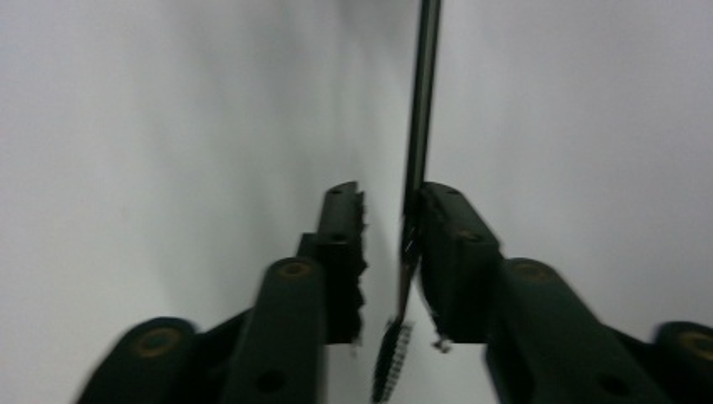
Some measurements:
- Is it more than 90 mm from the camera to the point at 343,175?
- yep
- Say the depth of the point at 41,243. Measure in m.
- ~0.206 m
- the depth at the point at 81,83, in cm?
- ~19.1 cm
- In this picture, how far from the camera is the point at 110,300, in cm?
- ~20.4 cm
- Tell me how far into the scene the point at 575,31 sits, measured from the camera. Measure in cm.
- ~15.6 cm
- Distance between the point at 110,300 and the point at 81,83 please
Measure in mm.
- ~119 mm
